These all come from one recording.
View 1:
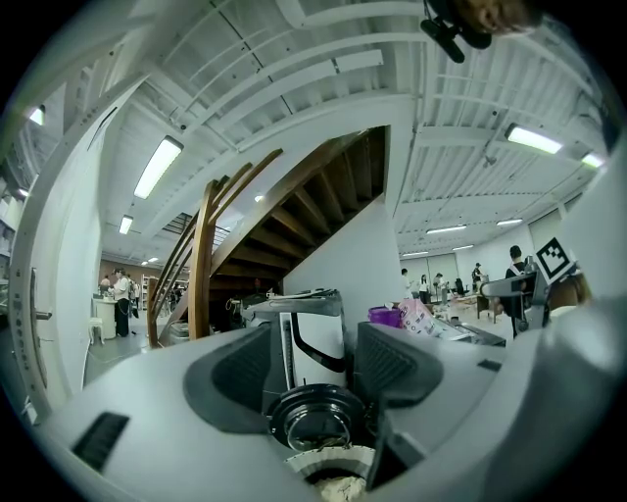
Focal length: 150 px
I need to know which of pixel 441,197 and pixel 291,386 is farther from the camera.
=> pixel 441,197
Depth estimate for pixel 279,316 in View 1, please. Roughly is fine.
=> approx. 0.9 metres
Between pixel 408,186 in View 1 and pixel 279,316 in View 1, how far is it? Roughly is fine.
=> approx. 2.5 metres
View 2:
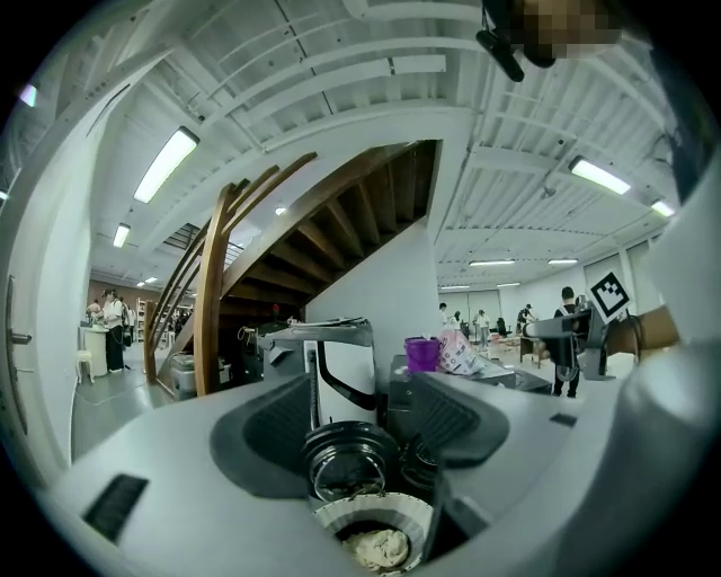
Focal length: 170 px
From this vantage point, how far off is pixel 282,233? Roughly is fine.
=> approx. 1.1 metres
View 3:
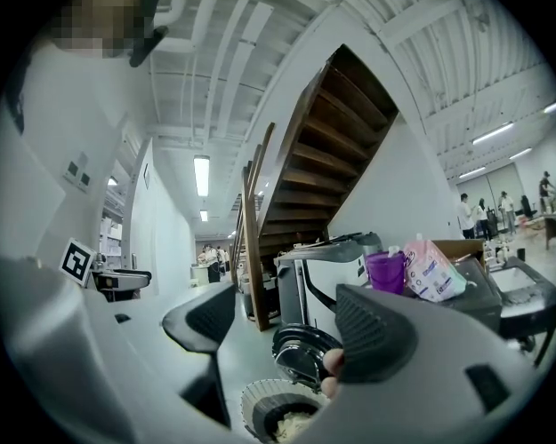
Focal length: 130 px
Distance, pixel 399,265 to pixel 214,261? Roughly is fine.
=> approx. 4.8 metres
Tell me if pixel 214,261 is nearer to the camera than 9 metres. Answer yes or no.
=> yes
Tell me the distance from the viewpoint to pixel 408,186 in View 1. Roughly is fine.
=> approx. 2.0 metres
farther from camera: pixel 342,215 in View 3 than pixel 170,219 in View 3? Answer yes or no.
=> no
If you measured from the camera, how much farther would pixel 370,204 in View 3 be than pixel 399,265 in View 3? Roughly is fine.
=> approx. 1.2 metres
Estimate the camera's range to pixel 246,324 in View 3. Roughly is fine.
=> approx. 1.7 metres
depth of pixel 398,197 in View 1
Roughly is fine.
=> approx. 1.9 metres
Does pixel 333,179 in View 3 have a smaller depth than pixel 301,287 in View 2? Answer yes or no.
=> yes
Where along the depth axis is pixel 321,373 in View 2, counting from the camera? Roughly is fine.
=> approx. 0.8 metres
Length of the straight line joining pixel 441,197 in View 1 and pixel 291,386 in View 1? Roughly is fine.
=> approx. 3.5 metres
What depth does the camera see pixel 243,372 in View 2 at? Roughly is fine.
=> approx. 1.5 metres
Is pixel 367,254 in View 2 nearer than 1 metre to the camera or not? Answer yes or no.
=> no
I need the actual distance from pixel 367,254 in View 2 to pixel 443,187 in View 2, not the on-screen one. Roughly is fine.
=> approx. 1.2 metres
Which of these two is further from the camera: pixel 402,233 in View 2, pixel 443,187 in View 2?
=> pixel 402,233 in View 2
